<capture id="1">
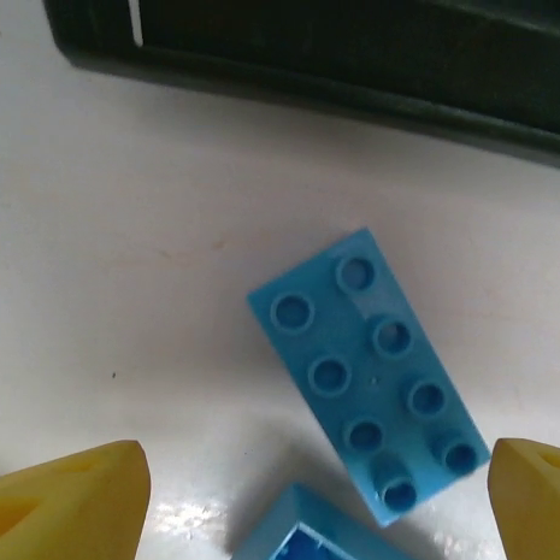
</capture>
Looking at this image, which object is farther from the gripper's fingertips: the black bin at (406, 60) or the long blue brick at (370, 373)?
the black bin
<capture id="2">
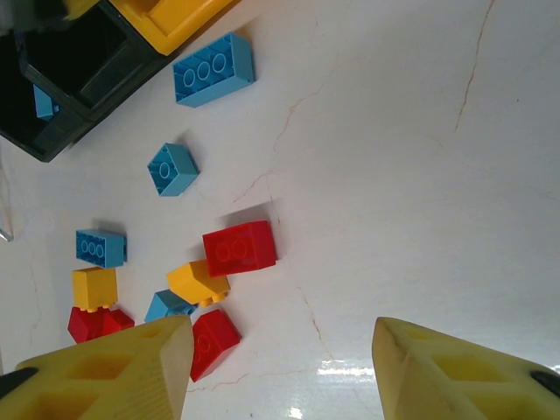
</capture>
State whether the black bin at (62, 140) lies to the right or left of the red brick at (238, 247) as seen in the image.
left
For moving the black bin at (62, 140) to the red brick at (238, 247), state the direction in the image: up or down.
down
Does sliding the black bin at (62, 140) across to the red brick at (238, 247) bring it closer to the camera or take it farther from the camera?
closer
